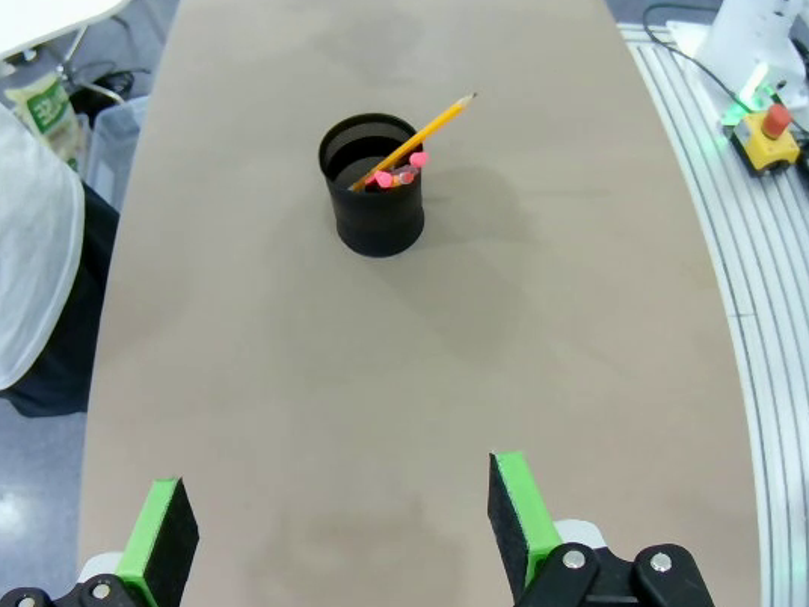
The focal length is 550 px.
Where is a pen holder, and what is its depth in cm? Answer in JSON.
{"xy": [378, 221], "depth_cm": 43.7}
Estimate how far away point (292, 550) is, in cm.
41.3
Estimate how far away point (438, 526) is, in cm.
40.2
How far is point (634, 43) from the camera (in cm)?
71.2
